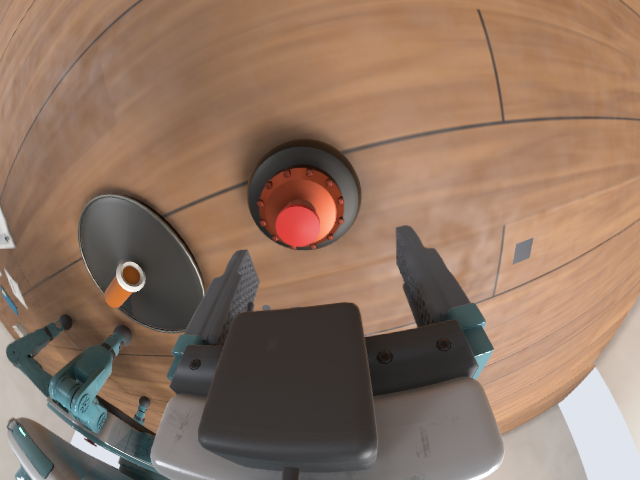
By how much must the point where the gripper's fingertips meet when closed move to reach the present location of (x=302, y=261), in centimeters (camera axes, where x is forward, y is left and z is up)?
(14.3, 2.4, -1.6)

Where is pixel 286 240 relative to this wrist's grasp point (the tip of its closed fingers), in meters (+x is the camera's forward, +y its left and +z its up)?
(0.032, 0.028, 0.010)

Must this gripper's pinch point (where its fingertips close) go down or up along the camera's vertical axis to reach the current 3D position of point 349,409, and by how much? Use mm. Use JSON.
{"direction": "down", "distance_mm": 16}

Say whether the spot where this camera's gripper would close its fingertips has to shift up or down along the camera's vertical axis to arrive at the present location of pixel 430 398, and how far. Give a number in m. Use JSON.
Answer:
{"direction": "down", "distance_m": 0.028}

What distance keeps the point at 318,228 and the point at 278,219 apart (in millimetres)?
31

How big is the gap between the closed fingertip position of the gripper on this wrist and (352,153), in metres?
0.13

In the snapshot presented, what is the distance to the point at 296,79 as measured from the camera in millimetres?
199

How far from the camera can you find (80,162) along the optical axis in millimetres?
224

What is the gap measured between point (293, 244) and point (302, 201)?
3.5cm

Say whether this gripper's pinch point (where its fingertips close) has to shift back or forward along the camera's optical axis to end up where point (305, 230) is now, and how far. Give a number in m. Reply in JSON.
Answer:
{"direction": "forward", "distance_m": 0.025}

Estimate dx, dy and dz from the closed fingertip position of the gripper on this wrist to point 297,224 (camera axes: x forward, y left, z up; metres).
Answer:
(0.023, 0.019, 0.022)

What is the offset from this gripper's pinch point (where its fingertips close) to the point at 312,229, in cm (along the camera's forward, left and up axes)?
(2.6, 0.8, 1.9)

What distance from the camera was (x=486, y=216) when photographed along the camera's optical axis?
0.875ft

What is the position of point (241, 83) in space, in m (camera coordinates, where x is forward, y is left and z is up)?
(0.199, 0.077, 0.154)

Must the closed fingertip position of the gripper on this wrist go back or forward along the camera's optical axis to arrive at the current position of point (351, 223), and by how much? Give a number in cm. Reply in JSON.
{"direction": "forward", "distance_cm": 8.3}

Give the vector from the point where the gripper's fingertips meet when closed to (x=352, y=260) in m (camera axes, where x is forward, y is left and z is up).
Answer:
(0.141, -0.038, -0.015)

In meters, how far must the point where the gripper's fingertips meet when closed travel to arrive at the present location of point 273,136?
0.14

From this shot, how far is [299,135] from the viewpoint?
227mm

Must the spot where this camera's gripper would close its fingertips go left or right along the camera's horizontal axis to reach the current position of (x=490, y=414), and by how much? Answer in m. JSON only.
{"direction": "right", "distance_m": 0.039}

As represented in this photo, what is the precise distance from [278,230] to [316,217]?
31mm
